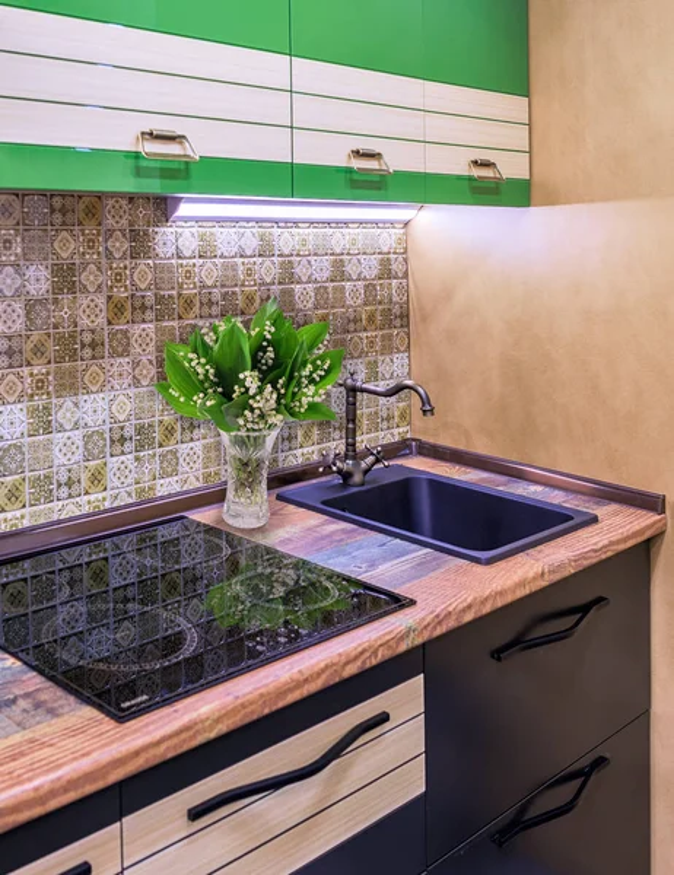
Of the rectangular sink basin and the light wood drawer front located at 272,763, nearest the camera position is the light wood drawer front.
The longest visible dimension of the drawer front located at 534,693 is 49 centimetres.
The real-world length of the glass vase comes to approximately 13 centimetres.
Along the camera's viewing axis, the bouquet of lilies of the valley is 199 centimetres out.
